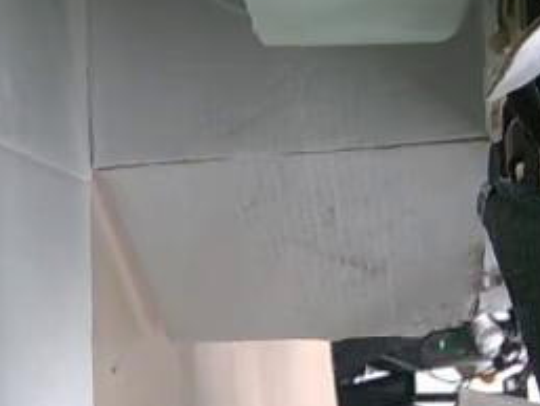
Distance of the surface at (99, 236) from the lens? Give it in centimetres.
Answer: 18.0 centimetres.
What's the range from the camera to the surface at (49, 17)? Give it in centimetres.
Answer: 15.1 centimetres.
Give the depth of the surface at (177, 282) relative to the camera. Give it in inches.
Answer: 8.2 inches.
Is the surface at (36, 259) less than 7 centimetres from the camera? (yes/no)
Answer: No.
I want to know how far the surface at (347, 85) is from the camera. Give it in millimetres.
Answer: 159 millimetres.
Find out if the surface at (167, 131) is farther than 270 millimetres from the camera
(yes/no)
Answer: No.
